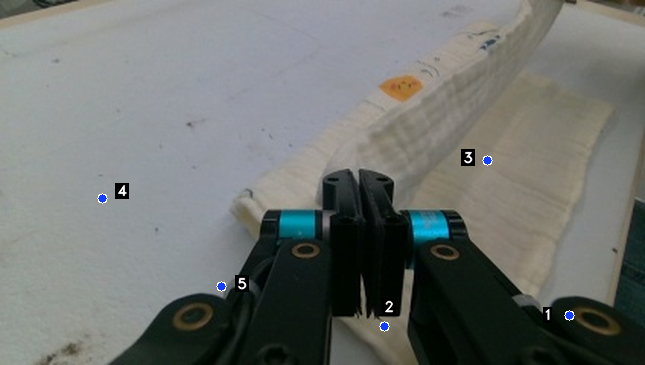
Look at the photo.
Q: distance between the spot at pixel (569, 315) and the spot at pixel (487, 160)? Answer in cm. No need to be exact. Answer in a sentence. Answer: I'd say 20 centimeters.
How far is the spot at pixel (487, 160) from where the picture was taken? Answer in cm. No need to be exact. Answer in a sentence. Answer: It's roughly 23 centimeters from the lens.
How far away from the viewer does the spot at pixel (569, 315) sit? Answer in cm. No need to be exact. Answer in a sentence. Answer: It's about 5 centimeters away.
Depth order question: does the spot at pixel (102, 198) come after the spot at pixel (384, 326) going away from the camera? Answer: Yes.
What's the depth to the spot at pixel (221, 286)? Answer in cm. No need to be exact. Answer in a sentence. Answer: I'd estimate 16 centimeters.
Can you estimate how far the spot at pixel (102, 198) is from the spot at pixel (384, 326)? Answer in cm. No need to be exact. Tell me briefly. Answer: ~17 centimeters
